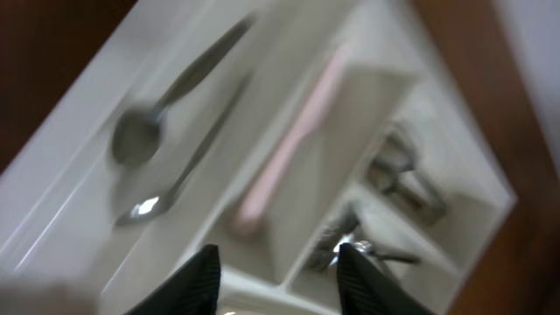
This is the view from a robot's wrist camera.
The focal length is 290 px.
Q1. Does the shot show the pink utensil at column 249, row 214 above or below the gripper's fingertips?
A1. above

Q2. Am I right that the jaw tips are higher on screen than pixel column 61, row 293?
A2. yes

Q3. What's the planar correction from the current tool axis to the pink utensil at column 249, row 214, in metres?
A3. 0.023 metres left; 0.063 metres down

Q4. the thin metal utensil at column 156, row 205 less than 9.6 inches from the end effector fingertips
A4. yes

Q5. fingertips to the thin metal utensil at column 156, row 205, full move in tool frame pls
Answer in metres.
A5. 0.083 metres left; 0.040 metres down; 0.086 metres forward

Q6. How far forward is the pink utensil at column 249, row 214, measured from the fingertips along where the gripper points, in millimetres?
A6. 107 millimetres

